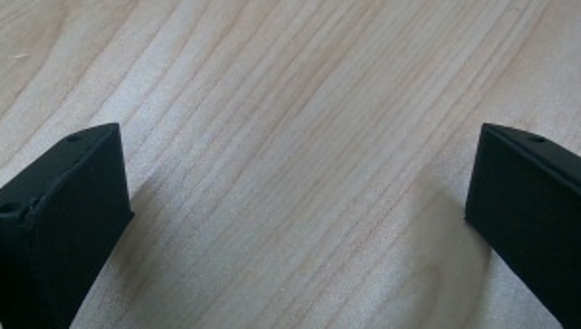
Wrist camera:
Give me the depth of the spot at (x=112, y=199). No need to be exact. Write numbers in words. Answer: eight centimetres
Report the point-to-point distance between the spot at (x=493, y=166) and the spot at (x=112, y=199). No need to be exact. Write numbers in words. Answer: eight centimetres
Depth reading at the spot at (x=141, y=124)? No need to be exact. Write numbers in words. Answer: eleven centimetres
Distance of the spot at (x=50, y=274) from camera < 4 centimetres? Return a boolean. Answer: false
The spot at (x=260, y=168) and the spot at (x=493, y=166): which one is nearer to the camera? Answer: the spot at (x=493, y=166)
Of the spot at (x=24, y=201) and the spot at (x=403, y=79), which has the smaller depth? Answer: the spot at (x=24, y=201)
